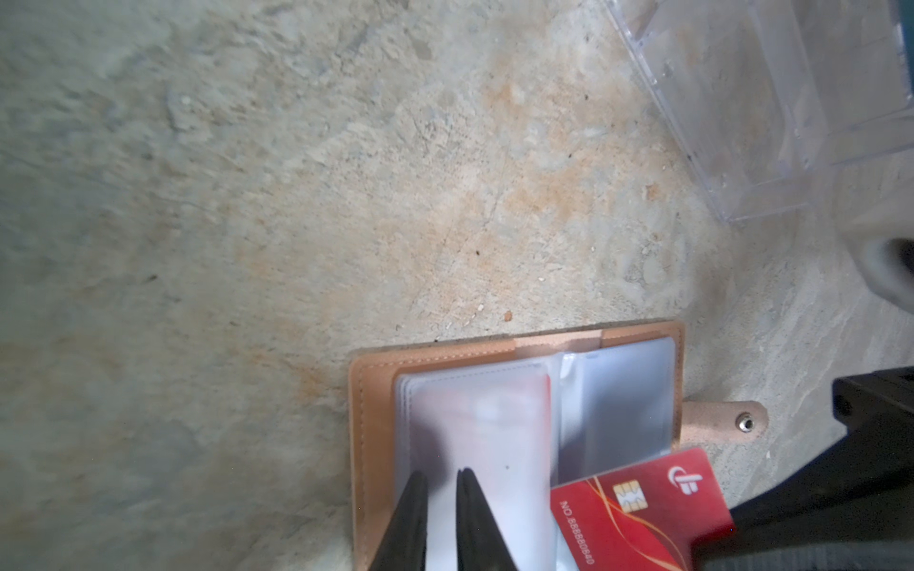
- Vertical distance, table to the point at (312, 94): 0 cm
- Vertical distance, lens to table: 9 cm
